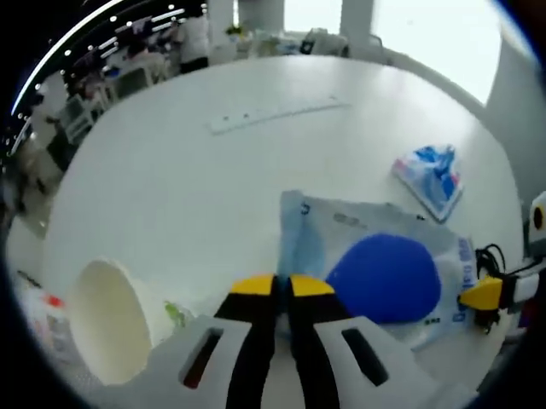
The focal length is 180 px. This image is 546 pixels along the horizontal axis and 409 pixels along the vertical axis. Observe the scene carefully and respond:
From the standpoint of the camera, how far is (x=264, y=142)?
23.5 centimetres

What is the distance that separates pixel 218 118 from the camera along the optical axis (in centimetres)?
27.8

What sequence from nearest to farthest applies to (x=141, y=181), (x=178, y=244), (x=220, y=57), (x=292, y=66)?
(x=178, y=244) < (x=141, y=181) < (x=292, y=66) < (x=220, y=57)

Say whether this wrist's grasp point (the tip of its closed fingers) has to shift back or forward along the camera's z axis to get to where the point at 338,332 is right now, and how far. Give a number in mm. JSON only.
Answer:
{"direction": "back", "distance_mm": 70}

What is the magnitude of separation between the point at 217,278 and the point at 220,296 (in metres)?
0.016

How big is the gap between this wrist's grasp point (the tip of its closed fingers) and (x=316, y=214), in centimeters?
5.7

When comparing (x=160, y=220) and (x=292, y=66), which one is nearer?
(x=160, y=220)

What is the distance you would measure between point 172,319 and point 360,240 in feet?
0.553

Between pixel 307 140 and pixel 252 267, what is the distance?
18.1cm

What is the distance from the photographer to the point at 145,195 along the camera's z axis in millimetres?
180

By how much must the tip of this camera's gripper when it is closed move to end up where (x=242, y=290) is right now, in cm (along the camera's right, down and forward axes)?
(-1.8, -0.1, -3.5)

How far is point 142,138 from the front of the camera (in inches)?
10.29

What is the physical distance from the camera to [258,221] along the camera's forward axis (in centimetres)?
16.4

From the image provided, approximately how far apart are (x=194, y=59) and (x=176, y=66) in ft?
0.919

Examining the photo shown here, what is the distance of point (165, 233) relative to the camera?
15.3cm

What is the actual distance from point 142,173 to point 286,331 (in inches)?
10.23

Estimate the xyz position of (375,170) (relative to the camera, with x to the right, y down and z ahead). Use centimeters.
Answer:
(12.2, -3.8, 20.8)

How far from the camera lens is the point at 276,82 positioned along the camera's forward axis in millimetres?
401

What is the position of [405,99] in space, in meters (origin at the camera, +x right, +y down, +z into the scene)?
(0.422, -0.341, 0.432)

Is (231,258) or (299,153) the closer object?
(231,258)

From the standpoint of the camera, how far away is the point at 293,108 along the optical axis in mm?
298

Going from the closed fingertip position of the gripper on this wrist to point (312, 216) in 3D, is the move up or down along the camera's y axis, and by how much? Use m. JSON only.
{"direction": "up", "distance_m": 0.037}

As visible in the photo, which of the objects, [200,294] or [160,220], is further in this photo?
[160,220]

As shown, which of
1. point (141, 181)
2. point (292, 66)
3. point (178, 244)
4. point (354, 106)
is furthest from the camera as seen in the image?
point (292, 66)

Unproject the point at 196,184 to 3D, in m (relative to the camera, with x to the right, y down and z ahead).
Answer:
(-0.095, -0.018, 0.191)

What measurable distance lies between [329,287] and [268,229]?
82 millimetres

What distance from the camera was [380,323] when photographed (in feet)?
0.324
